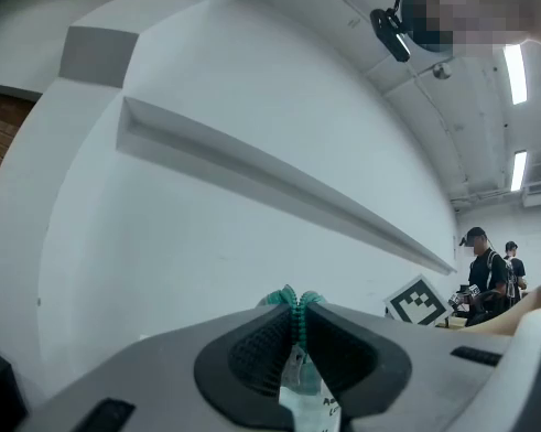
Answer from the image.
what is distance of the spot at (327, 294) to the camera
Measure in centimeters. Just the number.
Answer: 86.6
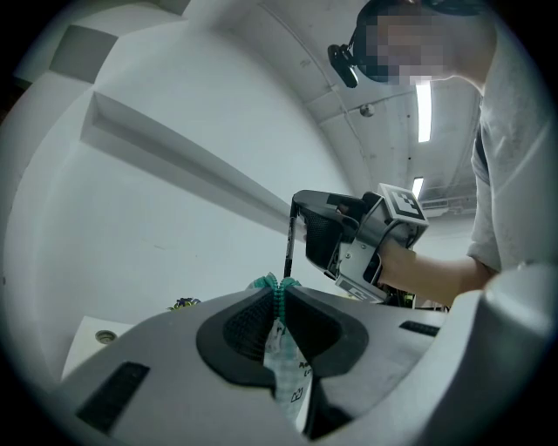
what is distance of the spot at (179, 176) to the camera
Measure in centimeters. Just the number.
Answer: 52.8
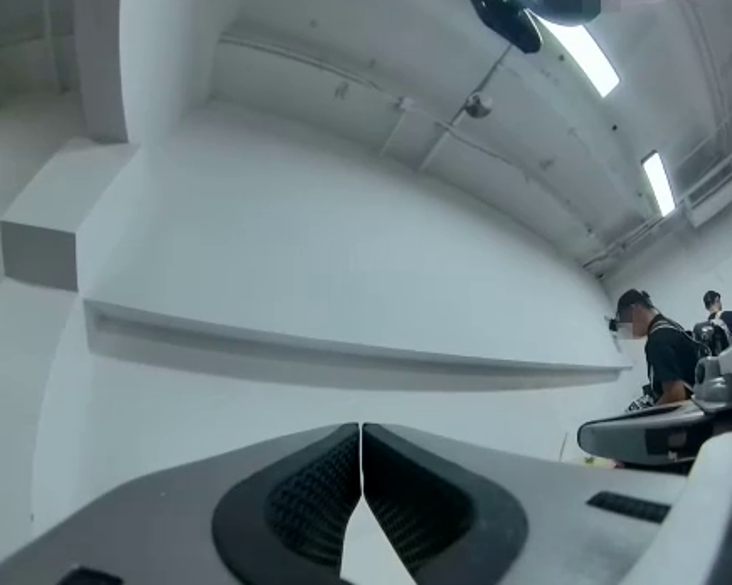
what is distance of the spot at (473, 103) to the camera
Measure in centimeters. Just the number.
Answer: 145.5
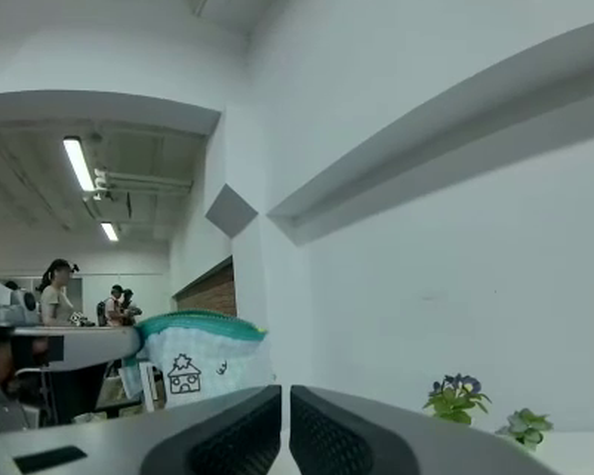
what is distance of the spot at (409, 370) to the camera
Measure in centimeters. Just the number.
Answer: 56.5
